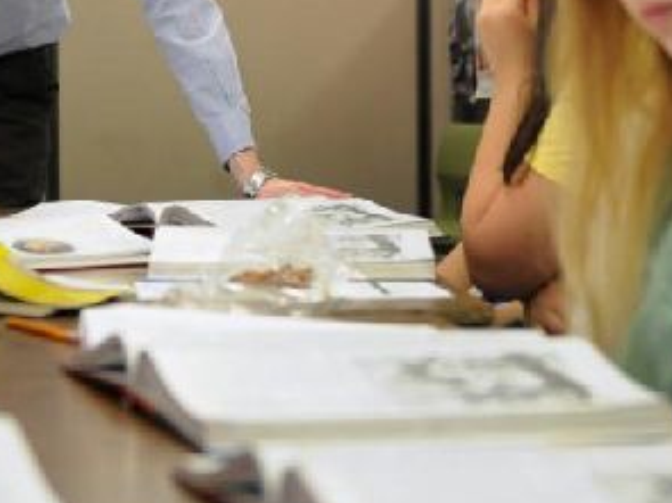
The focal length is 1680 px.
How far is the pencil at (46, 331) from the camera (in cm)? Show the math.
Opposite edges: (4, 321), (78, 335)
Real size across the line of sight ~ 5.9 cm
Size in pixels = sqrt((78 - 4)**2 + (335 - 321)**2) = 75 px
Depth = focal length * real size / size in pixels = 1680 * 5.9 / 75 = 132.2 cm
